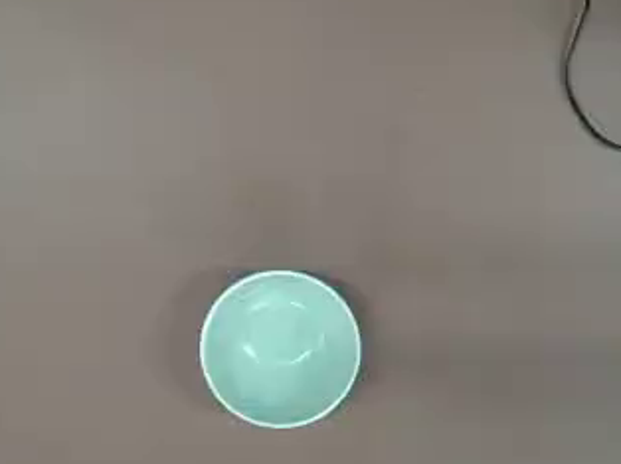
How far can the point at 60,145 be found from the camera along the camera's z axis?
2.004 feet

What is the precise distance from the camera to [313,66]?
0.616m

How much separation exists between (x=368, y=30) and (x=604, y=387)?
1.146ft

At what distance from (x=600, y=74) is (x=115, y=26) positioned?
0.387m

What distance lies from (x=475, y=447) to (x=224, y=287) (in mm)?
247

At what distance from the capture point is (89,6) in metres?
0.605

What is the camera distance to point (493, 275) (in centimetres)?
63.3

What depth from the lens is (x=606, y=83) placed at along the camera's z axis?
2.054 ft

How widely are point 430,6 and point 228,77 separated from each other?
6.65 inches

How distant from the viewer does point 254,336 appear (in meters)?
0.618

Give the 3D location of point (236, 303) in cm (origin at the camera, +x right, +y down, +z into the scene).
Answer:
(-6.0, 5.7, 60.8)

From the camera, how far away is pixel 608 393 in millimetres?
643

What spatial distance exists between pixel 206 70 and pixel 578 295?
1.153ft

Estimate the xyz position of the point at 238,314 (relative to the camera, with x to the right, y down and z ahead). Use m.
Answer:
(-0.058, 0.067, 0.611)

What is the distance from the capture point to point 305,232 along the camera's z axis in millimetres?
624

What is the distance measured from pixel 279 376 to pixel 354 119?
216mm

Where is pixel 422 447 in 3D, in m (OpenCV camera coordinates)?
(0.092, 0.179, 0.640)

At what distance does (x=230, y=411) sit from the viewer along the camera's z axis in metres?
0.601
